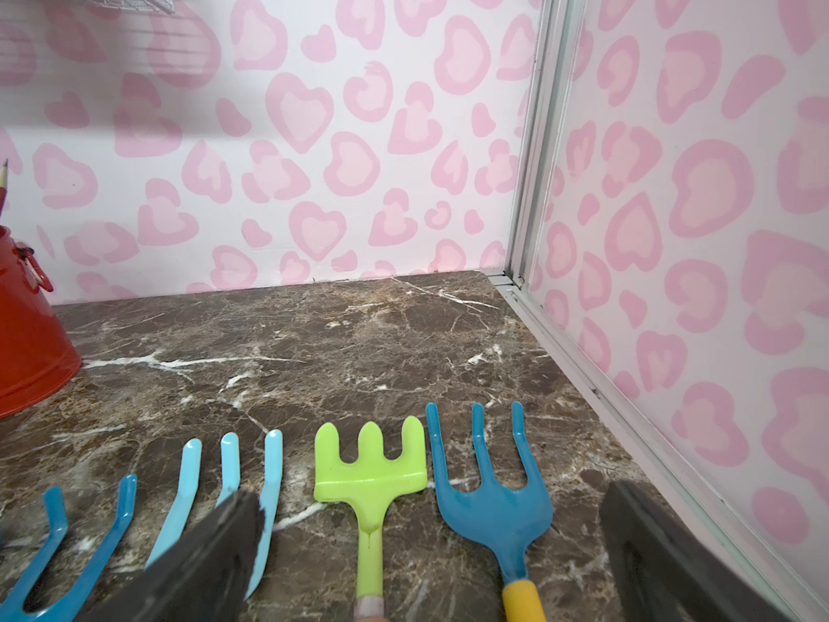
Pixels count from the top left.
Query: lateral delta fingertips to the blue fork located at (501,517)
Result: 4.1 centimetres to the right, more or less.
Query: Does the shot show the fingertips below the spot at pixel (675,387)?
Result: Yes.
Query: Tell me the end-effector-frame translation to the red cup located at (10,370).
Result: Move 32.2 centimetres to the left, 6.8 centimetres down and 15.5 centimetres forward.
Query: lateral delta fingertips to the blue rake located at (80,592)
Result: 17.4 centimetres to the left, more or less.
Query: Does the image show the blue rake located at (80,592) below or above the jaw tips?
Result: In the image, the blue rake located at (80,592) is below the jaw tips.
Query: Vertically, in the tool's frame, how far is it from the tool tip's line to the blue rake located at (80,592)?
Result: Nudge it 10.4 centimetres down.
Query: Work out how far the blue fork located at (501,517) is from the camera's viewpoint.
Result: Close to 20.7 centimetres.
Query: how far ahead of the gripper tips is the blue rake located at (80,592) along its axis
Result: 3.2 centimetres from the fingertips.
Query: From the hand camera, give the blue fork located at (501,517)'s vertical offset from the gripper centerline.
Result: Just 10.6 centimetres down.
